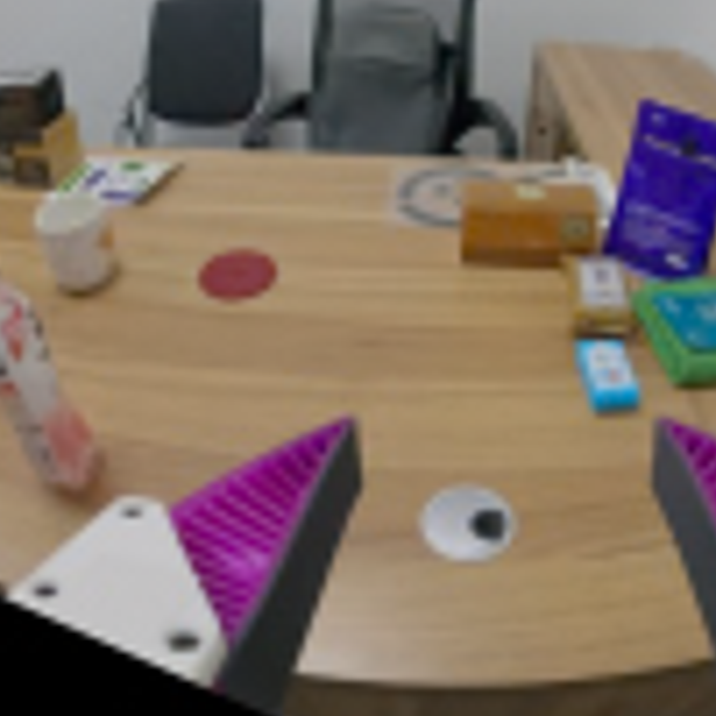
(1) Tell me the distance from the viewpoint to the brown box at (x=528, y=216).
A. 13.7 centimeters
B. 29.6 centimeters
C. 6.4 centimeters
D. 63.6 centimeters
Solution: D
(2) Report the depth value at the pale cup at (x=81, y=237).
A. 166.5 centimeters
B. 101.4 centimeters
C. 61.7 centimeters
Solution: C
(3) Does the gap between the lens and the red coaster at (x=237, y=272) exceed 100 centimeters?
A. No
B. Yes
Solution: A
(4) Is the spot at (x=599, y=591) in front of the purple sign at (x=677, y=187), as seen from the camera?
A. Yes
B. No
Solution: A
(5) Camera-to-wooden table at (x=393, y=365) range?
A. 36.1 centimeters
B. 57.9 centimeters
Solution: B
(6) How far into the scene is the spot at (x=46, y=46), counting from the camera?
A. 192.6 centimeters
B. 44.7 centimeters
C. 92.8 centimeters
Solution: A
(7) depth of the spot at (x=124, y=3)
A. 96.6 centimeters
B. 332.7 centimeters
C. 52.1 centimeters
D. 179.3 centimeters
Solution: D
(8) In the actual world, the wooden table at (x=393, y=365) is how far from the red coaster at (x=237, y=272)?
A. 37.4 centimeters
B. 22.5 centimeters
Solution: B
